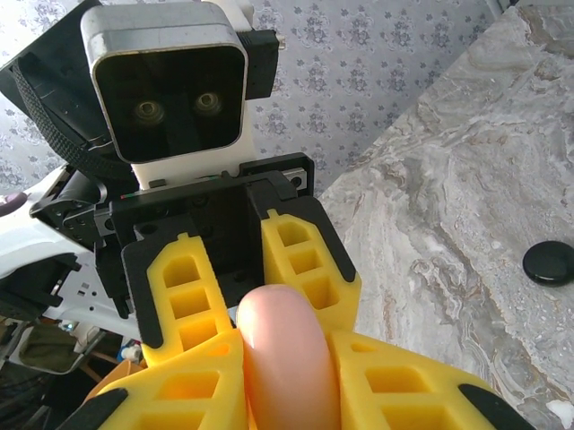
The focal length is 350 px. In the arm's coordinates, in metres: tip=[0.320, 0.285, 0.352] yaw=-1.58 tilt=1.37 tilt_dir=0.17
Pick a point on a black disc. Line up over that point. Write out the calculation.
Black disc: pixel (549, 262)
Where the gripper would land: (292, 347)
Gap right in the picture: about 0.075 m
Gap up in the picture: about 0.183 m
Picture right, in the arm's axes = (cos(yaw), sin(yaw)) = (cos(-1.58), sin(-1.58)) = (-0.009, -1.000)
Picture up, in the arm's axes = (-sin(yaw), cos(yaw)) = (1.000, -0.009)
Move = gap right * picture right + gap up * picture up = 0.075 * (-0.009, -1.000) + 0.183 * (1.000, -0.009) = (0.182, -0.077) m
New position = tip + move = (0.320, 0.285) + (0.182, -0.077) = (0.502, 0.208) m
Distance to move = sqrt(0.182^2 + (-0.077)^2) = 0.198 m
Lined up before the move (within 0.02 m)? 0.198 >= 0.02, so no
